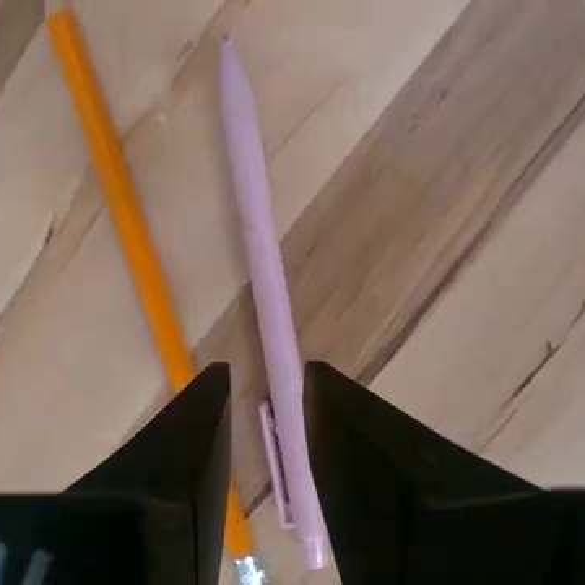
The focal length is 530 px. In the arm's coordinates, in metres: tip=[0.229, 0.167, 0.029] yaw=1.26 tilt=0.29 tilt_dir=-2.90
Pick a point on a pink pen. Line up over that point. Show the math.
Pink pen: at (249, 244)
Spot straight below the gripper: (281, 348)
Gap right in the image ≈ -0.009 m
Gap up in the image ≈ 0.028 m
Image right, in the arm's axes = (cos(yaw), sin(yaw)) = (cos(1.26), sin(1.26)) = (0.306, 0.952)
Image up, in the arm's axes = (-sin(yaw), cos(yaw)) = (-0.952, 0.306)
Move = gap right × image right + gap up × image up = -0.009 × (0.306, 0.952) + 0.028 × (-0.952, 0.306) = (-0.029, 0.000) m
Goal = tip + move = (0.229, 0.167) + (-0.029, 0.000) = (0.200, 0.167) m
Distance to move = √((-0.029)² + 0.000²) = 0.029 m
Lined up to begin with (within 0.02 m)? 0.029 ≥ 0.02, so no
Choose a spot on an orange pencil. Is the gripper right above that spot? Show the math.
Orange pencil: at (119, 194)
Spot straight below the gripper: (281, 348)
Gap right in the image ≈ -0.045 m
Gap up in the image ≈ 0.041 m
Image right, in the arm's axes = (cos(yaw), sin(yaw)) = (cos(1.26), sin(1.26)) = (0.306, 0.952)
Image up, in the arm's axes = (-sin(yaw), cos(yaw)) = (-0.952, 0.306)
Move = gap right × image right + gap up × image up = -0.045 × (0.306, 0.952) + 0.041 × (-0.952, 0.306) = (-0.053, -0.030) m
Goal = tip + move = (0.229, 0.167) + (-0.053, -0.030) = (0.176, 0.137) m
Distance to move = √((-0.053)² + (-0.030)²) = 0.061 m
Lined up (within 0.02 m)? 0.061 ≥ 0.02, so no
